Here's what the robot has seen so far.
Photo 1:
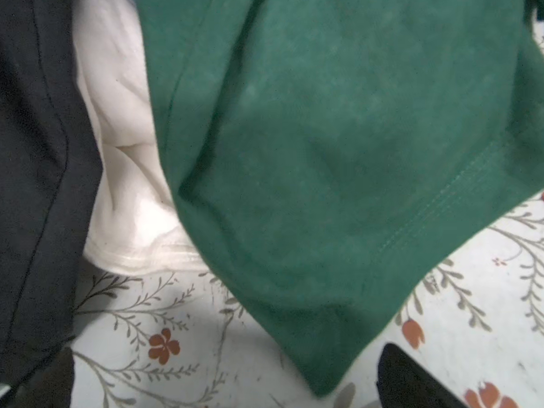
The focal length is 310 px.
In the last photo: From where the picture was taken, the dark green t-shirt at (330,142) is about 96 mm away.
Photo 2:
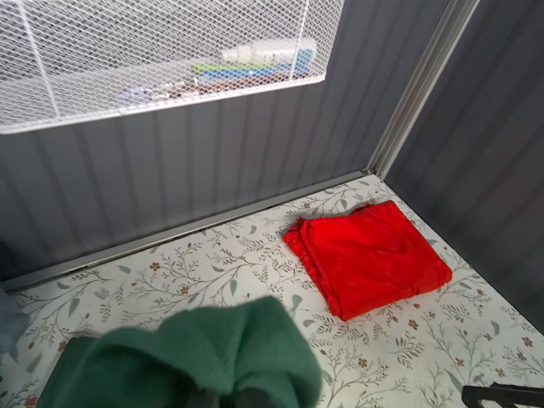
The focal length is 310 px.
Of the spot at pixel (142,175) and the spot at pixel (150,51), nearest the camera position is the spot at pixel (150,51).
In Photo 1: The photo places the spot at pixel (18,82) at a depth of 100 mm.
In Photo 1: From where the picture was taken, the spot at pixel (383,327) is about 130 mm away.
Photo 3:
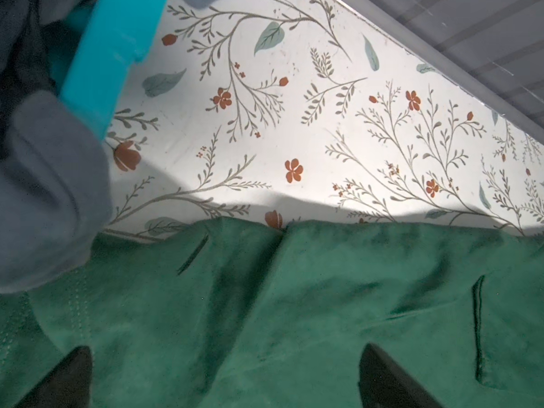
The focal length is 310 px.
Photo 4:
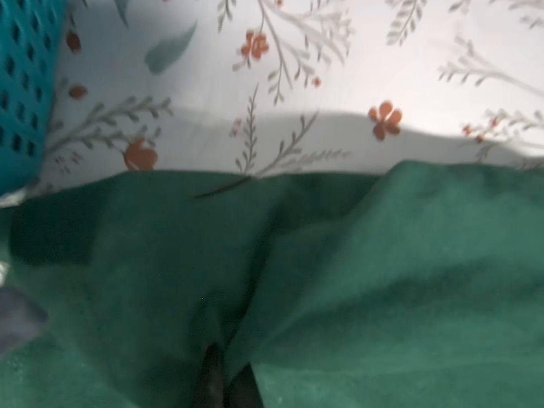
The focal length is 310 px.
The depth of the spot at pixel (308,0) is 149 mm.
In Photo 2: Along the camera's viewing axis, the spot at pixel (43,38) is 222 mm out.
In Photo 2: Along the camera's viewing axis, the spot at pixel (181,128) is 500 mm out.
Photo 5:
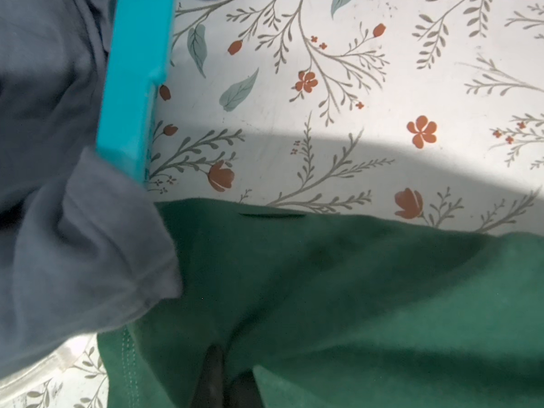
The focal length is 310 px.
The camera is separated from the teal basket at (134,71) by 75 mm.
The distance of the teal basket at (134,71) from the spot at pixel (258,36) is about 135 mm.
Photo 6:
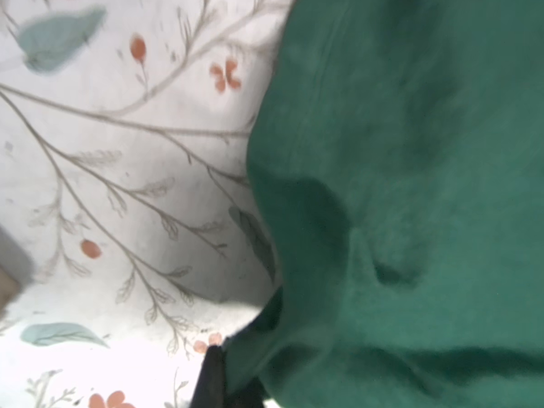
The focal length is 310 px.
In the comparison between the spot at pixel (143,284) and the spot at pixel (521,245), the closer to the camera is the spot at pixel (143,284).
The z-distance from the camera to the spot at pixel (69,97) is 98 mm.
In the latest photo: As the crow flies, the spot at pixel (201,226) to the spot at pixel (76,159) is 52 mm.
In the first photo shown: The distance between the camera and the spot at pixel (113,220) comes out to 151 mm.
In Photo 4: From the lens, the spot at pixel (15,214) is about 115 mm away.
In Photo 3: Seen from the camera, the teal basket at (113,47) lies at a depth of 75 mm.
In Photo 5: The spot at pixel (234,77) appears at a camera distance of 186 mm.
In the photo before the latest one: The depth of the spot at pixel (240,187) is 179 mm.
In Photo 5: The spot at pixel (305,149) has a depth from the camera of 183 mm.
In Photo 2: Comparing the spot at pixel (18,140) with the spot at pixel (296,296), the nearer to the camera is the spot at pixel (18,140).
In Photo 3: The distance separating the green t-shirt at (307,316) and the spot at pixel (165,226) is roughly 108 mm.
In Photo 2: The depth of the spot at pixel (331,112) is 670 mm.
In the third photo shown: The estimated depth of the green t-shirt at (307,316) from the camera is 211 mm.
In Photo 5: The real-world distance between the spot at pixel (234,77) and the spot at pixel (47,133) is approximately 111 mm.
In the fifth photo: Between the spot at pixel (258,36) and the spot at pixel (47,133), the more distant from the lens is the spot at pixel (258,36).
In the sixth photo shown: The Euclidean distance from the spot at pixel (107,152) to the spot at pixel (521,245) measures 164 mm.
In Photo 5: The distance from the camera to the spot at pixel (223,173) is 179 mm.
